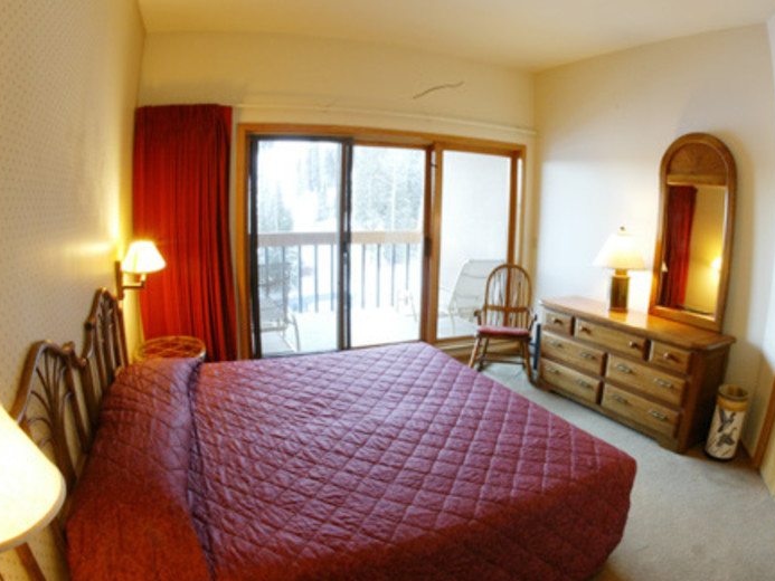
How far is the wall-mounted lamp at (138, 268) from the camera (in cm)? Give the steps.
Edge pixels: (117, 297), (162, 254)
Real size: about 34.3 cm
Size in pixels = sqrt((162 - 117)^2 + (297 - 254)^2) = 62 px
Focal length: about 460 px
Depth = focal length * real size / size in pixels = 460 * 34.3 / 62 = 254.5 cm
